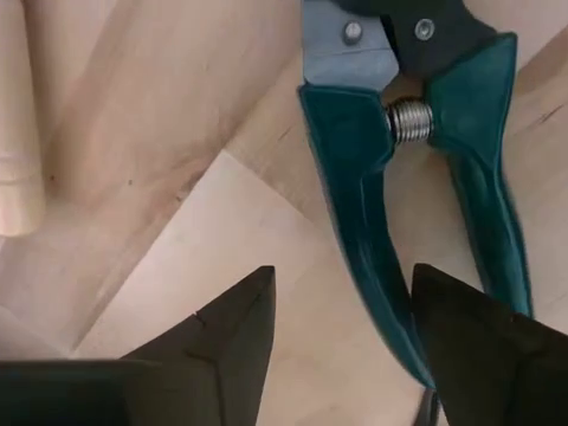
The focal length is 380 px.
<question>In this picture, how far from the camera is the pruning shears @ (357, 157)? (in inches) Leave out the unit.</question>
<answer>3.5</answer>
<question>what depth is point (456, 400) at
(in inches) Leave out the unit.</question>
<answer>3.1</answer>
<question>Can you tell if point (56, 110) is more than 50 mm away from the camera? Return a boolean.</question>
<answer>True</answer>
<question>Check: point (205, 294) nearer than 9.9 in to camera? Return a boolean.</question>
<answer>True</answer>
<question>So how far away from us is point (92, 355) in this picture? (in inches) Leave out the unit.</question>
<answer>6.8</answer>
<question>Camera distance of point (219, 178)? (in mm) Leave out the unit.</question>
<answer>122</answer>
